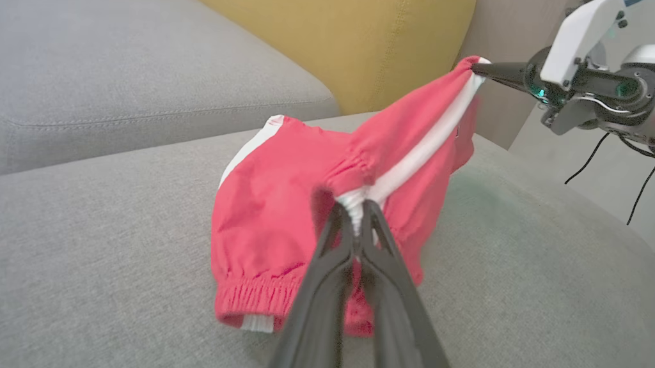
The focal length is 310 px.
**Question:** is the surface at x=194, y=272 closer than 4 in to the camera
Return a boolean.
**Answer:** False

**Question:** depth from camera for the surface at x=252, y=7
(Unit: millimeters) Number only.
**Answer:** 949

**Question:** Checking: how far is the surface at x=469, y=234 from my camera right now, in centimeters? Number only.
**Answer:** 30.8

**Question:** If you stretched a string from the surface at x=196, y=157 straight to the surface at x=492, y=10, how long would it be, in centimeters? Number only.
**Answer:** 79.4

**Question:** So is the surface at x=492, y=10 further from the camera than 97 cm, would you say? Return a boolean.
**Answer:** False

